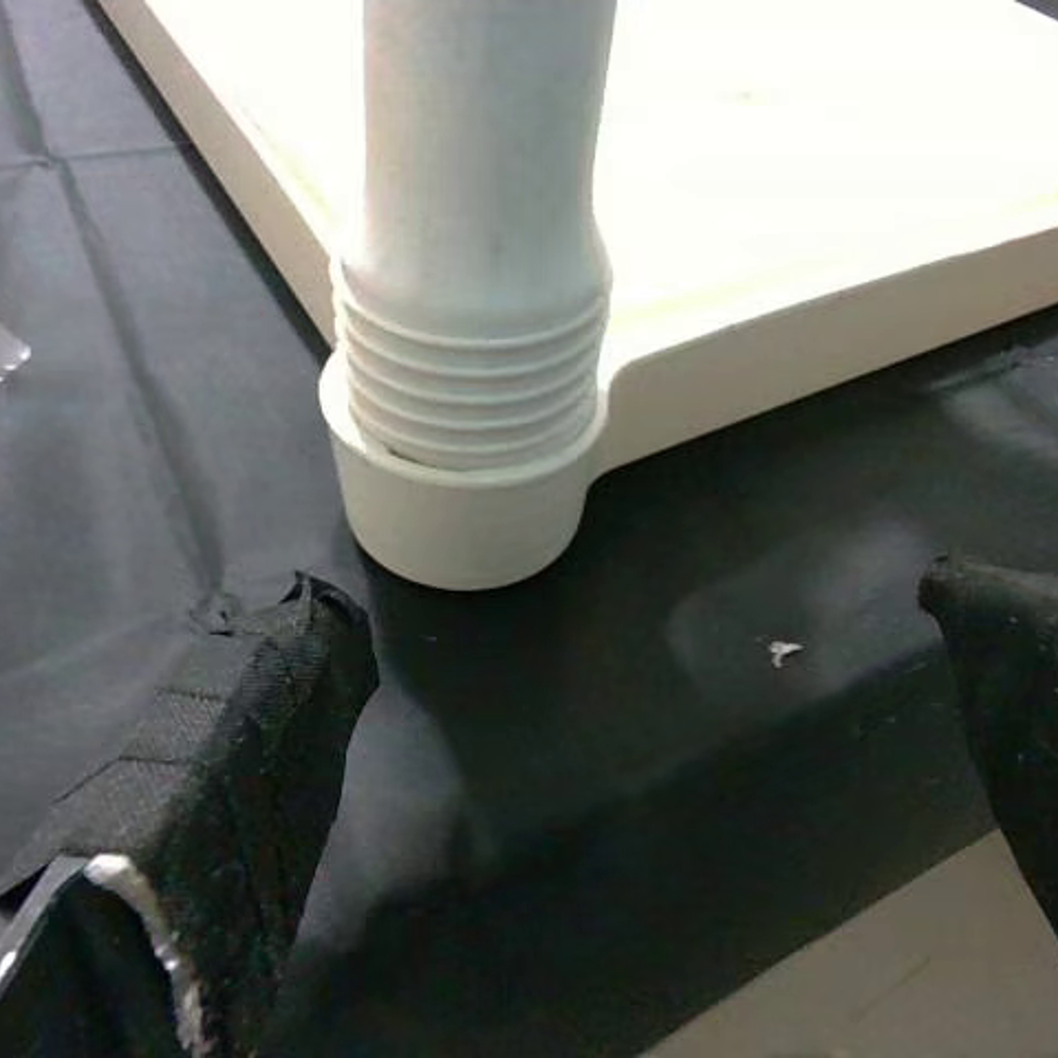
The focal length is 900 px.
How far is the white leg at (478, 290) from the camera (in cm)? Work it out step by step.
Real span ≈ 4.5 cm
Edges: (339, 284), (607, 297)
Span in pixels = √((607 − 339)² + (297 − 284)²) = 268 px
Depth = focal length × real span ÷ span in pixels = 900 × 4.5 ÷ 268 = 15.1 cm
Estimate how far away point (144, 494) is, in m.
0.205
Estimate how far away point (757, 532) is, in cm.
21.9
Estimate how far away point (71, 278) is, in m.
0.251
